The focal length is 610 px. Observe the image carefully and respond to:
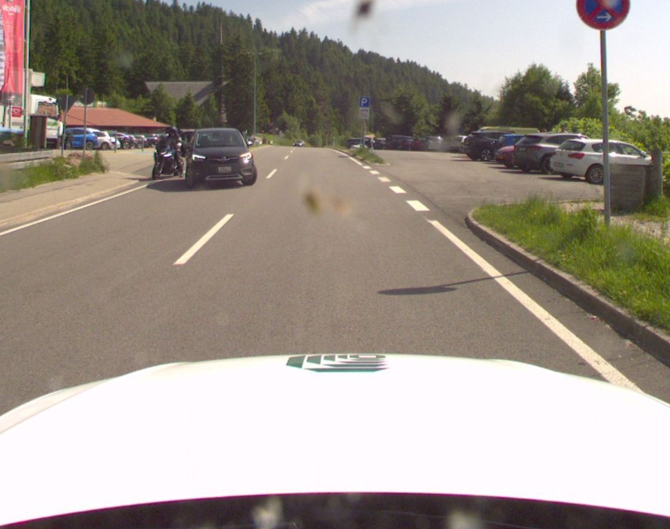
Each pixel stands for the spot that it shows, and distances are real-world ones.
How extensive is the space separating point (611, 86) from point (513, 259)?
5304 cm

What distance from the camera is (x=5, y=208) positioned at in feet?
38.5

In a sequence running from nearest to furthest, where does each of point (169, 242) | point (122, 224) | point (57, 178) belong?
point (169, 242)
point (122, 224)
point (57, 178)

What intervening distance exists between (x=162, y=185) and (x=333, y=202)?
6814mm

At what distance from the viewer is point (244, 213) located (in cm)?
1106

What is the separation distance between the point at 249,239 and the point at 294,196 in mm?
4938

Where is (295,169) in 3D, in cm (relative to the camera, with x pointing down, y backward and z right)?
(-353, -2253, -151)

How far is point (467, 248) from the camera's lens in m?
7.65

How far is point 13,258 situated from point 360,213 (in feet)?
17.9

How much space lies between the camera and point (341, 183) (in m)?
16.3

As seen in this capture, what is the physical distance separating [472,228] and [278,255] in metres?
3.17

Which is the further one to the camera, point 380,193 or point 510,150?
point 510,150

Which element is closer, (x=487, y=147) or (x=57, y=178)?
(x=57, y=178)

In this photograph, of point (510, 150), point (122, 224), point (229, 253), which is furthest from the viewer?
point (510, 150)

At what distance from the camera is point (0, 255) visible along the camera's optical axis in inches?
313

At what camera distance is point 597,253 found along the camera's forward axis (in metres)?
5.97

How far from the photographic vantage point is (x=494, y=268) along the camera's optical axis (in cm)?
666

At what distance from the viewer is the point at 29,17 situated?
16717 mm

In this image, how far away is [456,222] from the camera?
9.64 meters

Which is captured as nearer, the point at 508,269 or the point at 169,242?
the point at 508,269

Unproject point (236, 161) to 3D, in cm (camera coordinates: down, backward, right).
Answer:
(-269, -1586, -262)

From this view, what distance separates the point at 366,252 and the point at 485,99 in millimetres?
72682

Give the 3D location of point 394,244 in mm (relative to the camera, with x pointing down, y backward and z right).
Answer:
(-283, -8004, 761)
